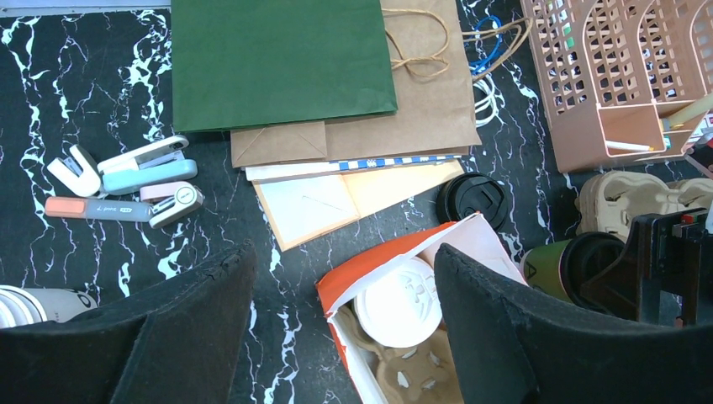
Pushed sideways the long way to the frame's border, which border does the black lid at (471, 194) hit, right or left?

left

Would it be wrong to say the black lid at (471, 194) is in the left half of the picture?

yes

